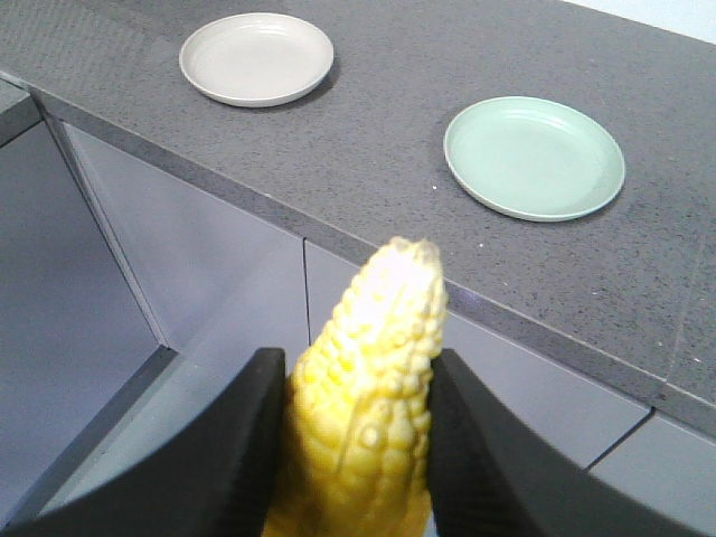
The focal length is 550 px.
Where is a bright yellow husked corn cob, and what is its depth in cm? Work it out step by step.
Location: (351, 478)
Endpoints: (287, 383), (427, 394)
Span in pixels = √((427 - 287)² + (394 - 383)²) = 140 px
True span ≈ 2.8 cm
Distance from the camera = focal length · true span / span in pixels = 550 · 2.8 / 140 = 11.0 cm
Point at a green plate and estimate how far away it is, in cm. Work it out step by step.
Location: (533, 159)
Endpoints: (445, 139), (623, 179)
Span in pixels = √((623 - 445)² + (179 - 139)²) = 182 px
True span ≈ 19.7 cm
Distance from the camera = focal length · true span / span in pixels = 550 · 19.7 / 182 = 59.5 cm
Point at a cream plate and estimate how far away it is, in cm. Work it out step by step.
Location: (254, 60)
Endpoints: (179, 60), (332, 60)
Span in pixels = 332 - 179 = 153 px
True span ≈ 19.9 cm
Distance from the camera = focal length · true span / span in pixels = 550 · 19.9 / 153 = 71.5 cm
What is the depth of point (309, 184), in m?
0.624
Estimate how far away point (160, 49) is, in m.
0.777
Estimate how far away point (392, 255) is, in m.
0.119
